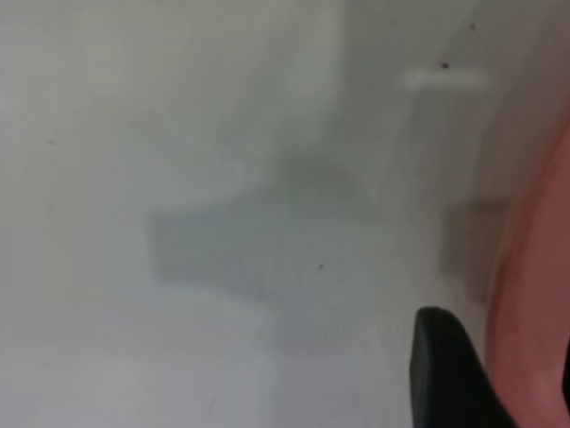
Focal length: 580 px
1. What distance is pixel <180, 164> from the camera at?
[A] 15 cm
[B] 8 cm
[C] 27 cm
[D] 49 cm
[A]
2. How far from the camera would you say pixel <510, 65> is?
[A] 8 cm
[B] 22 cm
[C] 36 cm
[D] 13 cm
[D]
3. i need the depth for pixel <428, 316>
[A] 12 cm
[B] 3 cm
[C] 6 cm
[A]
4. I need to know which is nearer the camera, pixel <281, 374> or pixel <511, 135>.
[A] pixel <281, 374>
[B] pixel <511, 135>
[B]
5. Distance from camera to pixel <104, 84>: does it exceed 22 cm?
[A] No
[B] Yes
[A]
6. is the camera less than 40 cm away from pixel <226, 414>
[A] Yes
[B] No
[A]
7. How far would I have to move to get from pixel <510, 65> to pixel <180, 164> in a straight line?
[A] 16 cm
[B] 8 cm
[B]
8. dist pixel <511, 135> to pixel <226, 414>?
[A] 12 cm
[B] 23 cm
[C] 32 cm
[D] 16 cm
[A]
